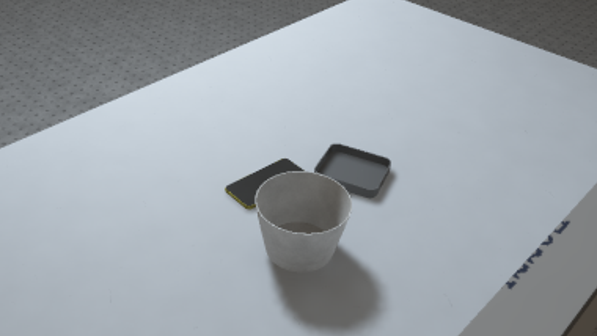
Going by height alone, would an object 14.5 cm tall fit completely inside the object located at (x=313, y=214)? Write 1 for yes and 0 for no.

0

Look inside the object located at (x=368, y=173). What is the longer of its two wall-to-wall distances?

12.1 cm

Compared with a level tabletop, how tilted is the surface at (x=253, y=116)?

0 degrees

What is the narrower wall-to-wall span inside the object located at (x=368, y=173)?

10.6 cm

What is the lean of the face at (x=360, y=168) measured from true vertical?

90 degrees

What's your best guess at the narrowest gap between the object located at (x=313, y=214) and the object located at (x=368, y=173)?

11.2 cm

